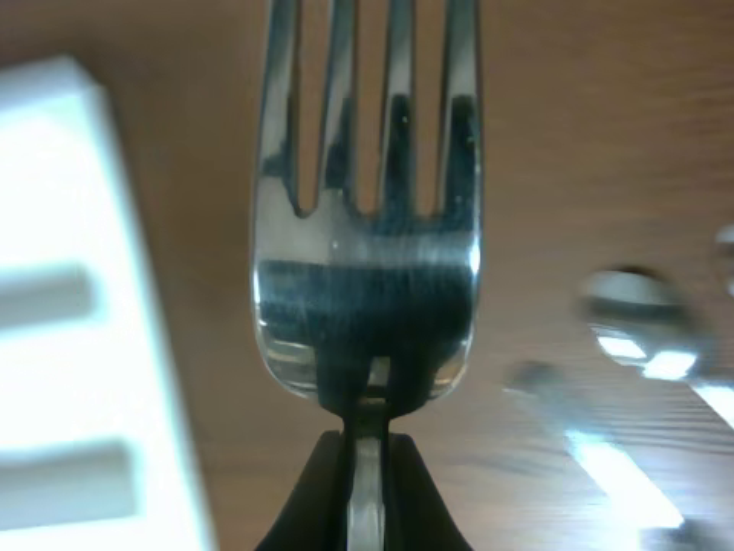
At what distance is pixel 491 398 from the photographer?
0.265 meters

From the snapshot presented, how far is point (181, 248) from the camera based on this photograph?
0.266 metres

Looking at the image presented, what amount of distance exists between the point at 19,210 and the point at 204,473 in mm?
179

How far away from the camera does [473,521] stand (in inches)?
10.85

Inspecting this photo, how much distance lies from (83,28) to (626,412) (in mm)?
347

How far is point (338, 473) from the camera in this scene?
7.7 centimetres

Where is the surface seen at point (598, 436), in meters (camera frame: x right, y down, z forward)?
(0.123, 0.086, 0.264)

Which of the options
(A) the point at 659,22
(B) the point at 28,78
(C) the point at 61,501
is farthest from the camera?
(C) the point at 61,501

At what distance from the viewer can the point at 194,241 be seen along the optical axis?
265mm

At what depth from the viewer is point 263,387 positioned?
0.899 feet

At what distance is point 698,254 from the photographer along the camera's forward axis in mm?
247

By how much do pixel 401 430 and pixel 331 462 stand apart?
204mm

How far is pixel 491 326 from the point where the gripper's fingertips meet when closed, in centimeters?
17.8

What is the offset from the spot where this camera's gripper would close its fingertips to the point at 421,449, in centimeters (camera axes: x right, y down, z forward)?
(3.1, 6.1, 17.7)

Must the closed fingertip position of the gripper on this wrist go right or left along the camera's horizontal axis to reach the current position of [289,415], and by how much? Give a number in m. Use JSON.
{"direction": "left", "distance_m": 0.042}

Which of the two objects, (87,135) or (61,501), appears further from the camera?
(61,501)

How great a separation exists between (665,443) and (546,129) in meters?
0.176

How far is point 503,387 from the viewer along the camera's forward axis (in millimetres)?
264

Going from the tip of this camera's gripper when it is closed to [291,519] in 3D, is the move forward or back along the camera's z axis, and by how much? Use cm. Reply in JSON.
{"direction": "back", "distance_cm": 3.3}

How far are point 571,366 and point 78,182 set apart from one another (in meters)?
0.280

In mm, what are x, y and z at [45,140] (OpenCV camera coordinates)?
(-173, -73, 263)

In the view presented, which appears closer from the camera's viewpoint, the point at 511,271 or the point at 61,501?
the point at 511,271

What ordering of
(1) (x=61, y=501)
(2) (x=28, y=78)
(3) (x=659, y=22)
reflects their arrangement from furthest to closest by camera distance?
(1) (x=61, y=501) > (2) (x=28, y=78) > (3) (x=659, y=22)

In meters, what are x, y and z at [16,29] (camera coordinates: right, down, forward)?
(-0.185, -0.129, 0.256)

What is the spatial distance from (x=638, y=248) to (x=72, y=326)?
306 millimetres

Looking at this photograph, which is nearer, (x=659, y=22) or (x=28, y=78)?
(x=659, y=22)

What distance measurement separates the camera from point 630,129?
0.241 metres
